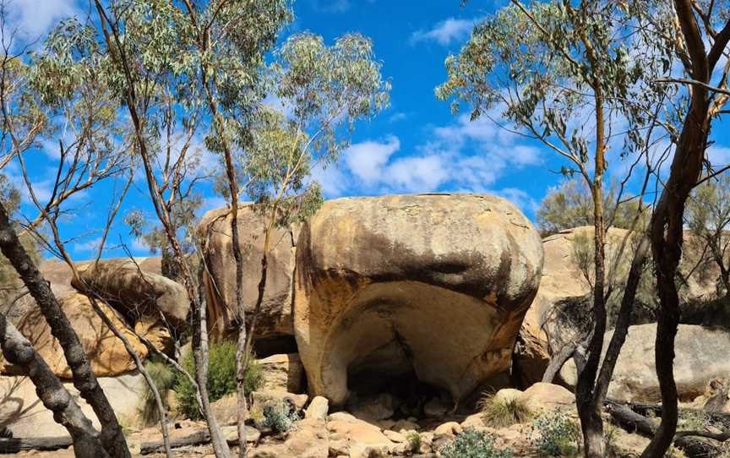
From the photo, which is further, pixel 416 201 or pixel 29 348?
pixel 416 201

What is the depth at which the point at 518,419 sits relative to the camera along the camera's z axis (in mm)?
12539

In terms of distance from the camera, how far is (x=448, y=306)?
1327 cm

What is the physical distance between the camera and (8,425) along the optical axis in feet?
43.1

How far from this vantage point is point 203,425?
1257 centimetres

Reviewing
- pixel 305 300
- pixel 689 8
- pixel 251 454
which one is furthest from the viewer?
pixel 305 300

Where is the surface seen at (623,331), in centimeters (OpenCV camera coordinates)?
(253, 101, 699)

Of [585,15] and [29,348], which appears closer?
[29,348]

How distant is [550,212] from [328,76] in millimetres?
18764

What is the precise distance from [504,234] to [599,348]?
18.1 feet

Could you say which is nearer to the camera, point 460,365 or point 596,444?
point 596,444

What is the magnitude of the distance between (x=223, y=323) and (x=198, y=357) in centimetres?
526

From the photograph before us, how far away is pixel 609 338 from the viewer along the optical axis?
47.9ft

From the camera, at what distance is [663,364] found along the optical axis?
201 inches

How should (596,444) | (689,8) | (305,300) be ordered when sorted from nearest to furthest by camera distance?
1. (689,8)
2. (596,444)
3. (305,300)

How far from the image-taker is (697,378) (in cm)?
1393

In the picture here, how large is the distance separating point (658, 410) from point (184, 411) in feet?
27.7

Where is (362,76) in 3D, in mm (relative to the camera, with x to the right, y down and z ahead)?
(-51, -2647, 12367)

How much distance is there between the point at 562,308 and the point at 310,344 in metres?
6.26

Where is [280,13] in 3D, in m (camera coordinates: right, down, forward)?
(-1.35, -3.42, 11.29)

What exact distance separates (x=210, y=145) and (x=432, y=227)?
4117 mm

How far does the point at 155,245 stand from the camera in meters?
22.4

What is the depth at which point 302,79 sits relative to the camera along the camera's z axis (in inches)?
484
